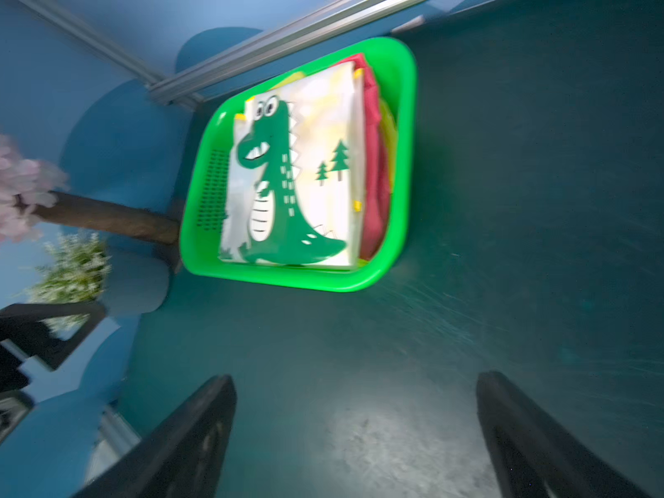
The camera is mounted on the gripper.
- So how far is point (362, 300) from point (304, 316)?
A. 16 cm
B. 10 cm
- B
- How far from point (491, 113) is point (601, 444)?
A. 31 cm
B. 16 cm
- A
- How far off is point (304, 316) from whoever took this picture?
A. 4 cm
B. 41 cm
C. 19 cm
D. 9 cm
- B
